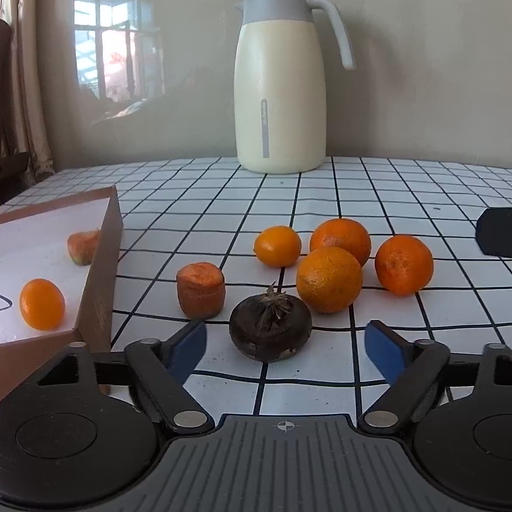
Q: If the photo were rotated 90 degrees clockwise, which would be further right: the jug or the small orange fruit at x=330, y=275?
A: The jug
Q: To crop the jug out of the photo while keeping the small orange fruit at x=330, y=275, which edge should you trim from: bottom or top?
A: Top
Q: Suppose a radar at the camera lens pinged once. Would the echo off the dark fruit at x=270, y=324 arrive before the echo off the jug?
A: Yes
